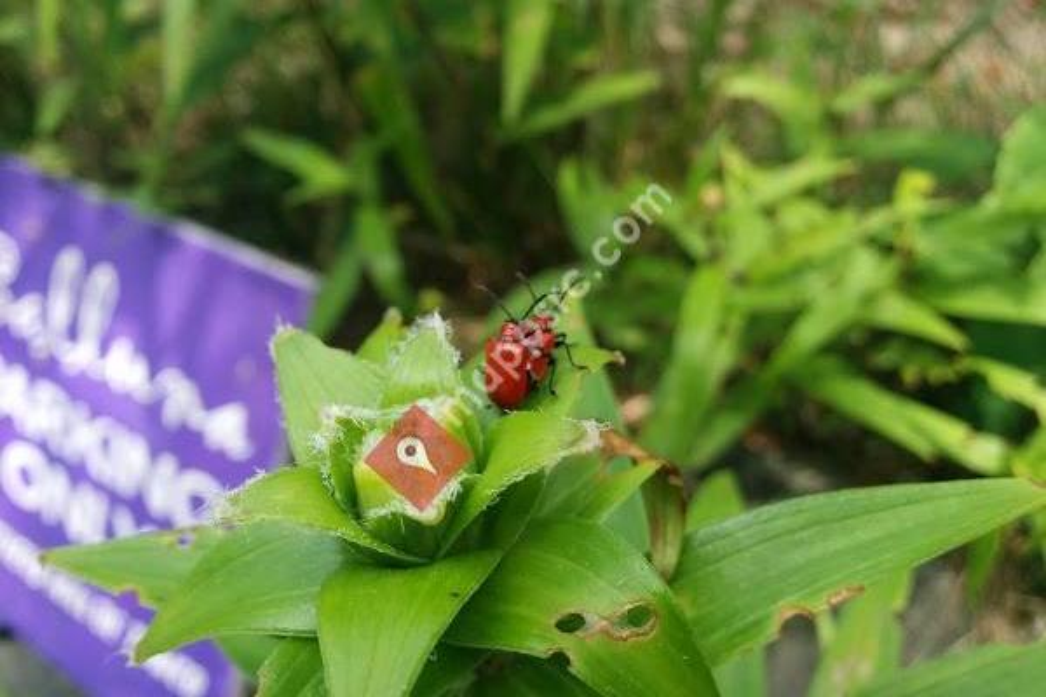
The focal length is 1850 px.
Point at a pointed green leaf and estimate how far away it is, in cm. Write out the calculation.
Location: (248, 588)
Endpoints: (135, 650), (344, 544)
Size in the image = √((344 − 135)² + (650 − 544)²) = 234 px
Real size ≈ 1.8 cm
Depth = focal length × real size / size in the image = 1850 × 1.8 / 234 = 14.2 cm
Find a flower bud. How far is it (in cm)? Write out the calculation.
Location: (415, 471)
Endpoints: (386, 541), (445, 398)
Size in the image = √((445 − 386)² + (541 − 398)²) = 155 px
Real size ≈ 1.1 cm
Depth = focal length × real size / size in the image = 1850 × 1.1 / 155 = 13.1 cm
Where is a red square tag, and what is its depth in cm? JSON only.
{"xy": [417, 457], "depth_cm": 13.3}
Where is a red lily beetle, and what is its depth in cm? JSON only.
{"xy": [522, 356], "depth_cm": 13.9}
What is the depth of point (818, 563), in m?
0.142
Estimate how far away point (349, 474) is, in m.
0.136
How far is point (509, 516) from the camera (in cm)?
14.1
